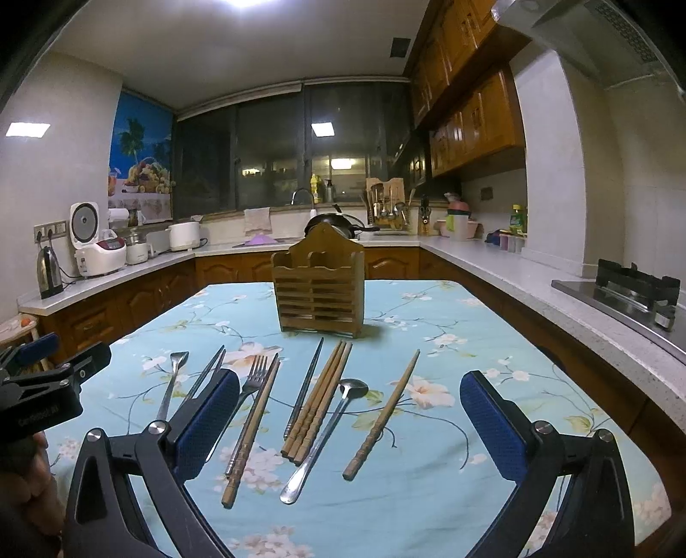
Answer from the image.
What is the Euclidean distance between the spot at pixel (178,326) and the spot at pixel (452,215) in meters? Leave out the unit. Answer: 1.41
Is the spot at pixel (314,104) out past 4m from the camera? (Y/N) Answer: N.
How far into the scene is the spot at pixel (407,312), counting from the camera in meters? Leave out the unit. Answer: 0.51
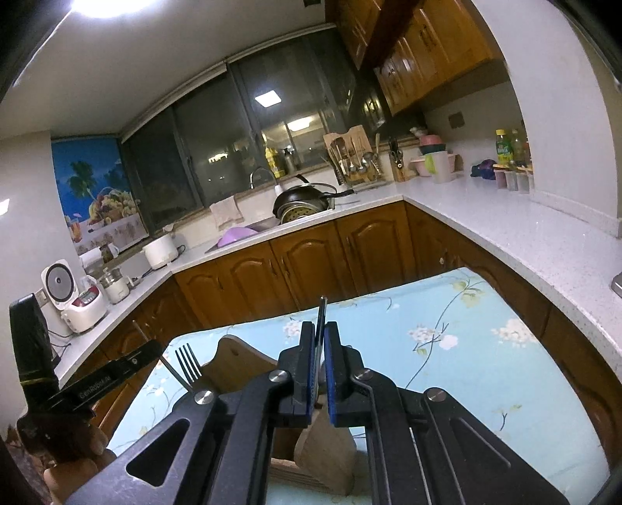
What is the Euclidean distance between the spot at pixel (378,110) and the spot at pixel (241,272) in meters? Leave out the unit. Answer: 1.47
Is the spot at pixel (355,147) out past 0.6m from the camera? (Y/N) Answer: Y.
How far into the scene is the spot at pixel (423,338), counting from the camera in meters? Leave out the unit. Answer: 0.32
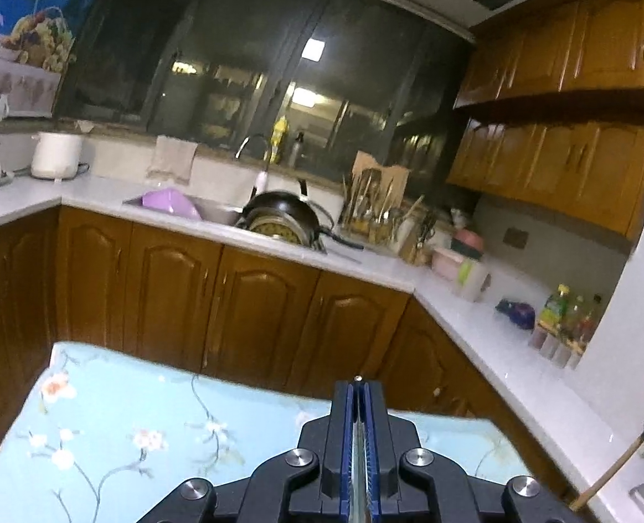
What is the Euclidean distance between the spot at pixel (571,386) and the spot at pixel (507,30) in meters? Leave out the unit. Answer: 1.59
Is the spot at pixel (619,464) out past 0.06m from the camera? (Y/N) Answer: Y.
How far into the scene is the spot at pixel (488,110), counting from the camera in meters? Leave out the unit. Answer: 1.39
